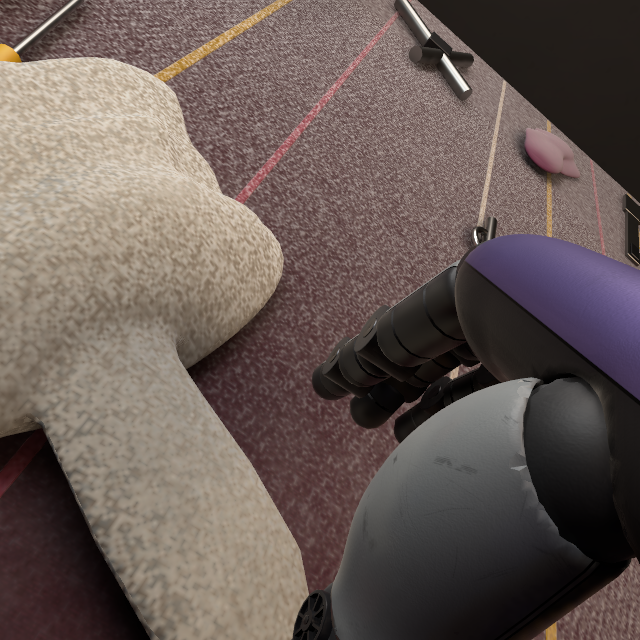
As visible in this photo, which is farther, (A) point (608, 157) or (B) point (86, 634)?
(A) point (608, 157)

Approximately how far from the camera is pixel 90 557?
1.072ft

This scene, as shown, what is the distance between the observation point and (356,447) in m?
0.48

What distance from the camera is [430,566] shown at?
128 mm

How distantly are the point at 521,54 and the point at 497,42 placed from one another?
0.11m

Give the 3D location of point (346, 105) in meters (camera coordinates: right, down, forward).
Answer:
(0.037, -0.297, 0.817)

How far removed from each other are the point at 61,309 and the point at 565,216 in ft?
3.17

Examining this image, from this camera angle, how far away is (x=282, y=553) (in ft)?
1.12

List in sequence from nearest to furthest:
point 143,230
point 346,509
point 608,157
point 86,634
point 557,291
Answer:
1. point 557,291
2. point 86,634
3. point 143,230
4. point 346,509
5. point 608,157

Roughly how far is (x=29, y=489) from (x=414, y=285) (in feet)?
1.48

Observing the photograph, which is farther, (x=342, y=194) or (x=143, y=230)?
(x=342, y=194)

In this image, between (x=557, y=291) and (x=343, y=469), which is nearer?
(x=557, y=291)

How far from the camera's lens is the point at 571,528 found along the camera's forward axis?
11.7cm

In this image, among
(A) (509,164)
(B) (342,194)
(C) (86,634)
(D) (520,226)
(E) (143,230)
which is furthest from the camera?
(A) (509,164)

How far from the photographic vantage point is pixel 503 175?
1.01m

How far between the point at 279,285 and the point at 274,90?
31.5cm

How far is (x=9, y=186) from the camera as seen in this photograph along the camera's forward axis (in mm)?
372

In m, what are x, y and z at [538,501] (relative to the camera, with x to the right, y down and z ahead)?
(0.043, 0.036, 0.117)

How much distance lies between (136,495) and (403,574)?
218 millimetres

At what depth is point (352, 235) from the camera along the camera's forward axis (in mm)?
649

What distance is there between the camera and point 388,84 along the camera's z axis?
3.100 ft

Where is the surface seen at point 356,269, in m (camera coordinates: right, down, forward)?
(0.038, -0.053, 0.618)

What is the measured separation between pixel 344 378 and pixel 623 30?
2570mm
